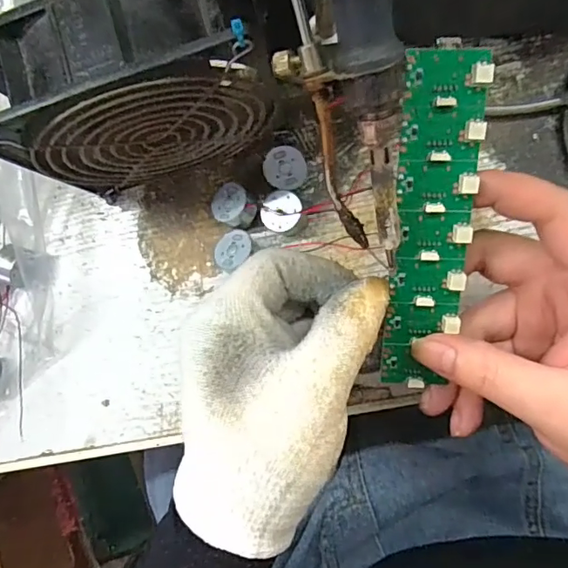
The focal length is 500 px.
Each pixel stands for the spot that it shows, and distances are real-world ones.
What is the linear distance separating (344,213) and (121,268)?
0.16 meters

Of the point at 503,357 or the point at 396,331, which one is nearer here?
the point at 503,357

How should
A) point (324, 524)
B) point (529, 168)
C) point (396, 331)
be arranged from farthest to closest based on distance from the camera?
point (324, 524) > point (529, 168) > point (396, 331)

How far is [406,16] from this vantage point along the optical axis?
0.928 feet

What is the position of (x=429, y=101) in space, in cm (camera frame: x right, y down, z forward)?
(5.5, -6.9, 19.1)

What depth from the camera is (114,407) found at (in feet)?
0.97

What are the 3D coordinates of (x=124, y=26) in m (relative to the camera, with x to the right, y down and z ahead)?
(-0.058, -0.094, 0.180)

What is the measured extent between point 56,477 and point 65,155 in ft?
1.84

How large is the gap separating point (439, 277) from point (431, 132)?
59mm

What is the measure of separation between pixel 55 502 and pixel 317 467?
1.916ft

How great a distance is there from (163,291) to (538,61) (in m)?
0.25

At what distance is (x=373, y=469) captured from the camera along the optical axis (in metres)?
0.38

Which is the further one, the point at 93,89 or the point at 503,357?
the point at 503,357

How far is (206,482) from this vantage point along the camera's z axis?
7.64 inches

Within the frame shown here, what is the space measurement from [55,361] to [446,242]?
232mm

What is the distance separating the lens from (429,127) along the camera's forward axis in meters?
0.19

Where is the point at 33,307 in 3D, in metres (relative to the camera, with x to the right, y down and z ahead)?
(-0.151, 0.014, 0.299)

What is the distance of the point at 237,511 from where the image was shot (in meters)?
0.19

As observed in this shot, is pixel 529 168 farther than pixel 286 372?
Yes

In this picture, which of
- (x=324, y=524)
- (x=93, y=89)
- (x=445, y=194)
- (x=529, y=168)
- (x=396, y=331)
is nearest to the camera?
(x=93, y=89)

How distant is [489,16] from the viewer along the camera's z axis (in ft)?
0.92

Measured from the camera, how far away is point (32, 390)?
0.981ft

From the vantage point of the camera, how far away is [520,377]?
19.8 cm
